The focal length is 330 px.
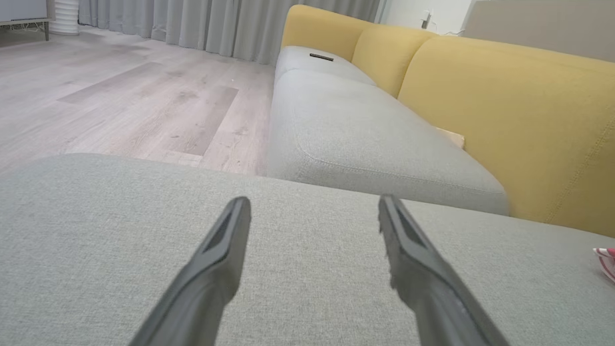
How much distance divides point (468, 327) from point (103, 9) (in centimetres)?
426.7

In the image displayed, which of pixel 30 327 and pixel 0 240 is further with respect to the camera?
pixel 0 240

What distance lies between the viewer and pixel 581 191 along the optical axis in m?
0.70

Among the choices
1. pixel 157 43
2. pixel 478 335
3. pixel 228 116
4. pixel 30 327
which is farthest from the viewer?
pixel 157 43

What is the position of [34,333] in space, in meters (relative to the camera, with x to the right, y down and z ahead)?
(-0.177, 0.105, 0.204)

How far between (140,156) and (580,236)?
4.195 feet

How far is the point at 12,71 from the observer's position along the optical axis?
1.68m

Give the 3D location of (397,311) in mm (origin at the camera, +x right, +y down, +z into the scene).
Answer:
(78, 121, 280)

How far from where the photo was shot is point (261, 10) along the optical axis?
135.97 inches

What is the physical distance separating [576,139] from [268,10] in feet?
11.06

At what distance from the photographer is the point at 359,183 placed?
0.69 meters

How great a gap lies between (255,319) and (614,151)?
809 millimetres

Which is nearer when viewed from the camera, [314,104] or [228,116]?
[314,104]

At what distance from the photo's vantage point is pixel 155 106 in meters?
1.69

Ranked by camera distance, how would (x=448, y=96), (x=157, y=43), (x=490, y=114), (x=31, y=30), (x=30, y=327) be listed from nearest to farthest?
(x=30, y=327)
(x=490, y=114)
(x=448, y=96)
(x=31, y=30)
(x=157, y=43)

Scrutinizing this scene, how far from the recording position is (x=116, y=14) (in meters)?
3.37

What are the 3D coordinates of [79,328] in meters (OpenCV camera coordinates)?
(-0.153, 0.104, 0.213)

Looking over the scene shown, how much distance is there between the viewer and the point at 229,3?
3392 millimetres

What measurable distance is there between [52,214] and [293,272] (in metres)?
0.24

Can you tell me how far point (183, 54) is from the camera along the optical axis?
123.12 inches

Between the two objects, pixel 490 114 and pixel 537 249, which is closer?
pixel 537 249

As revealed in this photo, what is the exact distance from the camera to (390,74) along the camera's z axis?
6.001 feet

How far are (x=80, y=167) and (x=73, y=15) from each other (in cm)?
314.1
